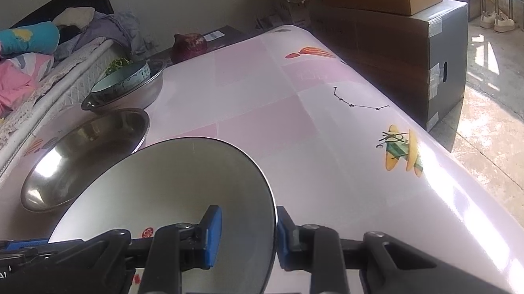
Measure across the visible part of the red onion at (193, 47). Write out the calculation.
True size ≈ 9.3 cm
Endpoints: (171, 49), (207, 47)
Apparent size = √((207 - 171)² + (49 - 47)²) = 36 px
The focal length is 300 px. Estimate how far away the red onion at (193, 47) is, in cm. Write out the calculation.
Distance = focal length × true size / apparent size = 300 × 9.3 / 36 = 77.5 cm
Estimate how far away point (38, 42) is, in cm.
109.1
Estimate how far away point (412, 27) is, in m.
0.756
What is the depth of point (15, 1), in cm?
152.6
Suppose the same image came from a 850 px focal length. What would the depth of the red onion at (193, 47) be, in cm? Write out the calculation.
Distance = focal length × true size / apparent size = 850 × 9.3 / 36 = 219.6 cm
